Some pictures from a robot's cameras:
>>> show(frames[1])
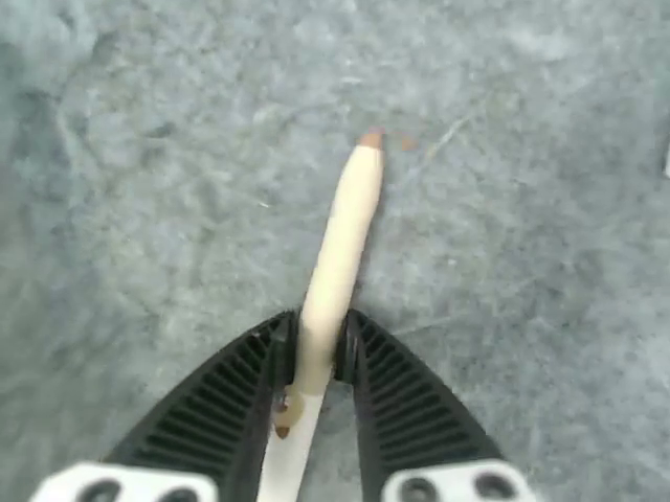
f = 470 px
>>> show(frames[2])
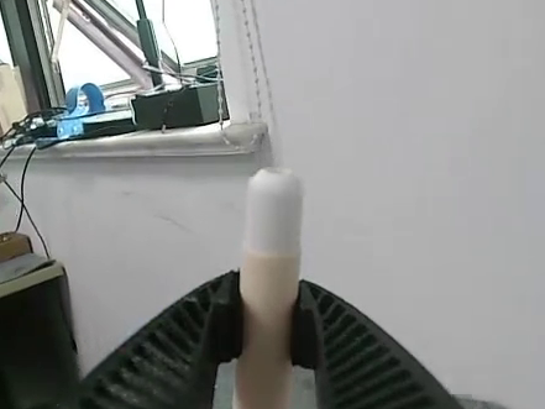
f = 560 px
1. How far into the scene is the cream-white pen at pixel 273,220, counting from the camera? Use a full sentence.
The photo places the cream-white pen at pixel 273,220 at a depth of 12.2 cm.
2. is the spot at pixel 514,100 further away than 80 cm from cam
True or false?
false
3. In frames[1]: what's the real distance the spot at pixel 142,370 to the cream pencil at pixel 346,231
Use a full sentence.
The vector from the spot at pixel 142,370 to the cream pencil at pixel 346,231 has a length of 7.7 cm.
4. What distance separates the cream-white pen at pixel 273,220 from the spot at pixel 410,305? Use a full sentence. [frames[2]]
The straight-line distance between the cream-white pen at pixel 273,220 and the spot at pixel 410,305 is 51.6 cm.
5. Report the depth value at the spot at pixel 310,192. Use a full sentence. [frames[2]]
The estimated depth of the spot at pixel 310,192 from the camera is 65.6 cm.
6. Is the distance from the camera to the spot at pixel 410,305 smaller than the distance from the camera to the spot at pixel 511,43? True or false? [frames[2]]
false
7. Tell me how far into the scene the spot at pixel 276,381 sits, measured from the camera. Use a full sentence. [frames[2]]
The spot at pixel 276,381 has a depth from the camera of 12.9 cm.
